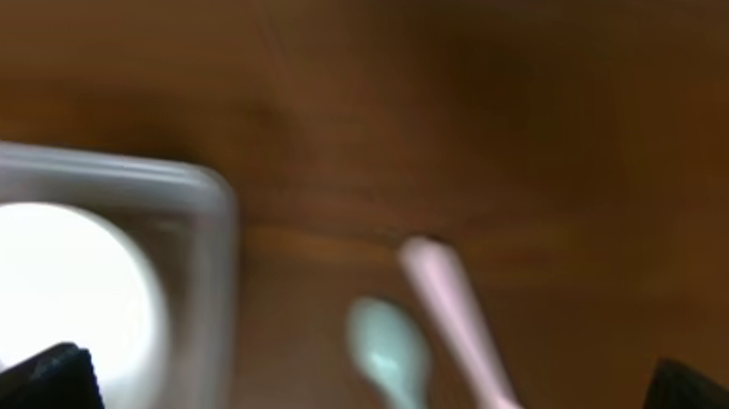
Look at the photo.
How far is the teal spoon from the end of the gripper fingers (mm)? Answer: Around 280 millimeters
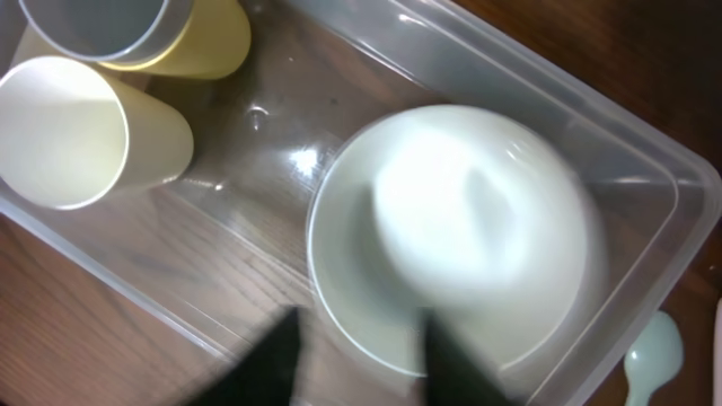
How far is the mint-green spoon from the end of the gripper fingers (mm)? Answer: Around 257 millimeters
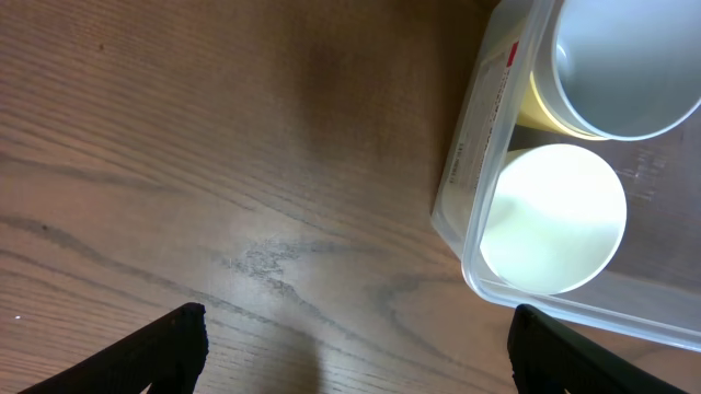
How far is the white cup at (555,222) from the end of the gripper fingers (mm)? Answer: Around 154 millimeters
